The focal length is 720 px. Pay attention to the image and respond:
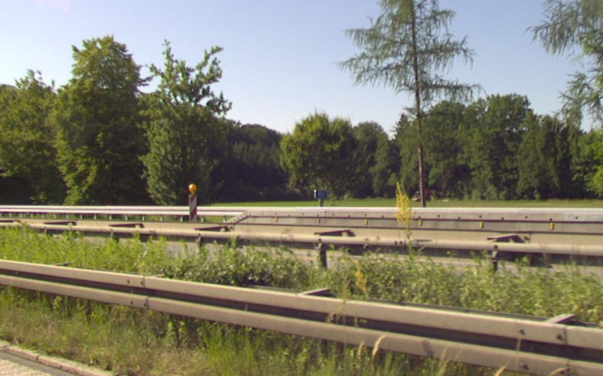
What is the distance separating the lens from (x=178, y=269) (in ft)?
26.2

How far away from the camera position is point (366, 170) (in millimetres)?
29839

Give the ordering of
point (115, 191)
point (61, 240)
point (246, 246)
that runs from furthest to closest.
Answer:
point (115, 191) → point (61, 240) → point (246, 246)

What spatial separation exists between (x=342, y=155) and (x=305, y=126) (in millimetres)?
2016

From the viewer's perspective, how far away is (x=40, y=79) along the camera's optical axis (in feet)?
156

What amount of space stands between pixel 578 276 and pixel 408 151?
1928cm

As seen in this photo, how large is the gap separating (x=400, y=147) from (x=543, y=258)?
59.8 ft

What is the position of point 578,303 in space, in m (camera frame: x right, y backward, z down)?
(2.04, -5.24, 0.82)

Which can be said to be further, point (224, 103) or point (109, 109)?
point (109, 109)

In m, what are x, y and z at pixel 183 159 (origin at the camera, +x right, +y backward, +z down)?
(-5.35, -33.08, -1.28)

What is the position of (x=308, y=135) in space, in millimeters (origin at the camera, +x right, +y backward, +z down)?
(269, -28788, -2057)

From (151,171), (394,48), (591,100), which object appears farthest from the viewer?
(151,171)

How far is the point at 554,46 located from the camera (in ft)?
64.0

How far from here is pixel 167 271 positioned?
24.6 ft

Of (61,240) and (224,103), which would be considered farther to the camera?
(224,103)

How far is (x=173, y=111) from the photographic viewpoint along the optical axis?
109 feet

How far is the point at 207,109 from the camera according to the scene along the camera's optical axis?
33418 mm

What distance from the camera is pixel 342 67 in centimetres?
2507

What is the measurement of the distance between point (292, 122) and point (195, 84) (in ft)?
22.2

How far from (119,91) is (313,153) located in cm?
1372

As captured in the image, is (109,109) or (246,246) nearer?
(246,246)

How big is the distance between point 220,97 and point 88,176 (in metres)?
9.02

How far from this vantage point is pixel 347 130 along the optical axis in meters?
29.0
